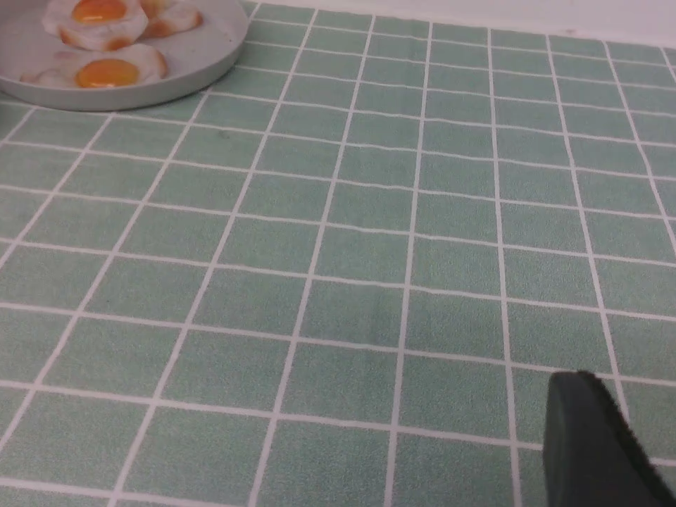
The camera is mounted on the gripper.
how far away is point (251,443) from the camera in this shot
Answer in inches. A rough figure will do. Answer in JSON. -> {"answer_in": 10}
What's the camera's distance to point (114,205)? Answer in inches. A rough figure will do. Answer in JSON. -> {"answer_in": 14}
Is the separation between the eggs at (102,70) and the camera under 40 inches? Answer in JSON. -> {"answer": true}
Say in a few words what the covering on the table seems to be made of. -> Fabric or a cloth-like material.
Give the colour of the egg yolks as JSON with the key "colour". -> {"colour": "orange"}
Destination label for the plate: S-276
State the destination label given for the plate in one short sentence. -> The plate's destination label is S-276.
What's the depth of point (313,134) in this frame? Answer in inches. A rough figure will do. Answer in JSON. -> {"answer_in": 16}
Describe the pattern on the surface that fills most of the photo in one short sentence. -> It has a grid of pale lines forming squares.
